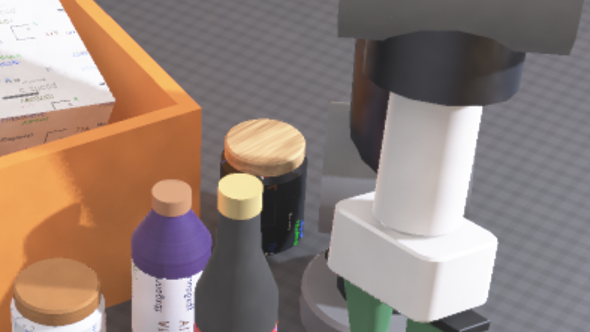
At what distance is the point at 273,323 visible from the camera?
3.937ft

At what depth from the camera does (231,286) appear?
3.838 feet

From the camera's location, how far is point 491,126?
5.372ft

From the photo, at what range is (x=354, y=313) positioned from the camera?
0.925 meters

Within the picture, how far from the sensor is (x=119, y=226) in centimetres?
135.1

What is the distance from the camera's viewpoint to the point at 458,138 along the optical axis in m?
0.849

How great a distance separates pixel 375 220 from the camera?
0.883 m

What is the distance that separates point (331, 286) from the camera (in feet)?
4.508
